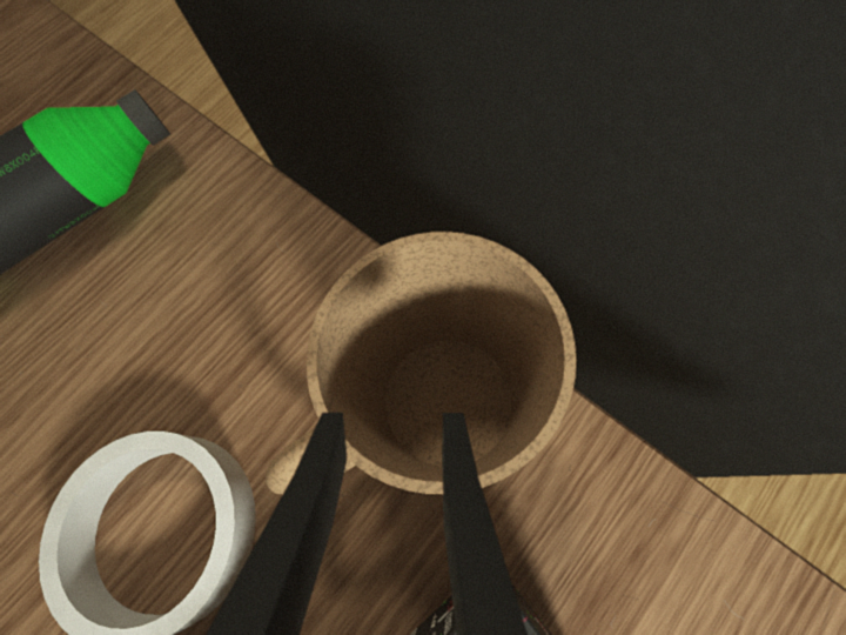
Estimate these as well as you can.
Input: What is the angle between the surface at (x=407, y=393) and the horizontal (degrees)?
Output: 0
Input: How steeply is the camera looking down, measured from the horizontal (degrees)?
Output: 70
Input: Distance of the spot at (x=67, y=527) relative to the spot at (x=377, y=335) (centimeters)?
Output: 17.6
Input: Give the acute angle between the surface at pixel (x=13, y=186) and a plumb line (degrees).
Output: 48
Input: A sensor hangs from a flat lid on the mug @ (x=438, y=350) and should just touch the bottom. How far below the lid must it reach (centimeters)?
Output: 9.9
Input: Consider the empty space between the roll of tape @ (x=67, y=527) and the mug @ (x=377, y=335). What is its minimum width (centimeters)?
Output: 3.9
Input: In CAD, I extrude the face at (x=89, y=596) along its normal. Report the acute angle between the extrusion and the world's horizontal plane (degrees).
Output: 0
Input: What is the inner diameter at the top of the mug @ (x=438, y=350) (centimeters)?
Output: 8.2
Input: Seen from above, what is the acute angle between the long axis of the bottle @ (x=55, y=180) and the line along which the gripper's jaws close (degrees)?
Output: 39
